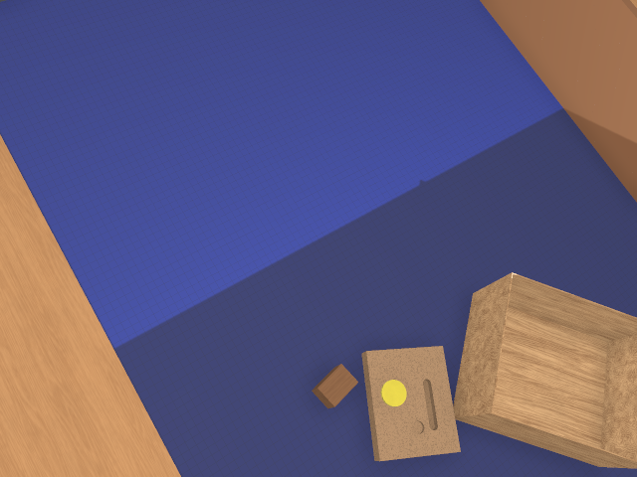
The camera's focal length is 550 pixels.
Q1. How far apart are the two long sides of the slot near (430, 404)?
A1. 0.6 in

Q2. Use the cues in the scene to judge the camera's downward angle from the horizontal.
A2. 66°

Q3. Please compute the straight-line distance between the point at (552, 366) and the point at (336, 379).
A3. 18.7 in

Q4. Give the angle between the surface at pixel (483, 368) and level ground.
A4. 90°

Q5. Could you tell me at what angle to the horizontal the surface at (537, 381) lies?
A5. 0°

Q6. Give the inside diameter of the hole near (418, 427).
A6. 0.9 in

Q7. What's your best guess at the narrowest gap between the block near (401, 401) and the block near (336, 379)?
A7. 1.1 in

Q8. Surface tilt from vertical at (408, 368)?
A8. 90°

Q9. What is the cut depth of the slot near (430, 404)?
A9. 0.5 in

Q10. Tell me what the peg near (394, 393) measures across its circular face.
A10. 1.9 in

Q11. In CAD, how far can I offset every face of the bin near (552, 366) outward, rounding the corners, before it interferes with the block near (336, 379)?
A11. 8.0 in

